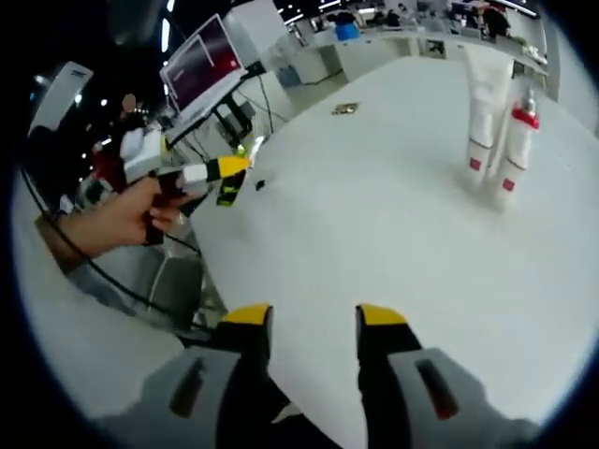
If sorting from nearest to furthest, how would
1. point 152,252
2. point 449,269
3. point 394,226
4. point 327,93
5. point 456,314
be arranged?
point 456,314, point 449,269, point 394,226, point 152,252, point 327,93

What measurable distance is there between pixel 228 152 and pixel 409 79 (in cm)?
161.3

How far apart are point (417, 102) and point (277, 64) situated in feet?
14.082

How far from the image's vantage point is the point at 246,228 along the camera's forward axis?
12.53 inches

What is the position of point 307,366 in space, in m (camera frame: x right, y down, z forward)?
(-0.006, 0.156, 0.166)

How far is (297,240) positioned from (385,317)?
191 millimetres

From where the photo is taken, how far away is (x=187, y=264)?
89.3cm

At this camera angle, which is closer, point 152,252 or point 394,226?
point 394,226

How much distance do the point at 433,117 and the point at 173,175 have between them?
0.468 meters

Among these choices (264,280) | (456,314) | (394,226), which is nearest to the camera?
(456,314)

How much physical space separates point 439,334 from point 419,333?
0.021 m

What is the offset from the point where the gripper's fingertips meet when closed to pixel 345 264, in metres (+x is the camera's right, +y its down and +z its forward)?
(0.027, -0.003, 0.093)

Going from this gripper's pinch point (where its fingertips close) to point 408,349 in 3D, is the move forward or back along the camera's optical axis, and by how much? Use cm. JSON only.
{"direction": "back", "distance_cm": 7.1}

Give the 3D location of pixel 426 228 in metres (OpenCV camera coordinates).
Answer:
(0.134, 0.011, 0.205)

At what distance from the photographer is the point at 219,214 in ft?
1.231

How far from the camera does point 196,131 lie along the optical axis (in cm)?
132.2

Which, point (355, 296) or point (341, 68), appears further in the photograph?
point (341, 68)

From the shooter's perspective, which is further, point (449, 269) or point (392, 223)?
point (392, 223)

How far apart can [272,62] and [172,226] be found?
457.9 cm

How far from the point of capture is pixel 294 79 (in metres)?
3.387

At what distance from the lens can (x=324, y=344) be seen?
175mm

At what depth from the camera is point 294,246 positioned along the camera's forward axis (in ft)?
0.860

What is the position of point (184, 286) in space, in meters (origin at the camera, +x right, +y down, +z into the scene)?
(-0.652, 0.344, 0.800)

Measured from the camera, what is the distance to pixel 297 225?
0.920ft

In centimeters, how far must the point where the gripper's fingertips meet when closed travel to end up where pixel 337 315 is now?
7.9

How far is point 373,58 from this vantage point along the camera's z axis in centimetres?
184.6

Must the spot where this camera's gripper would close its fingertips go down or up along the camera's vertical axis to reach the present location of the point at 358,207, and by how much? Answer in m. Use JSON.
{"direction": "up", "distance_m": 0.072}
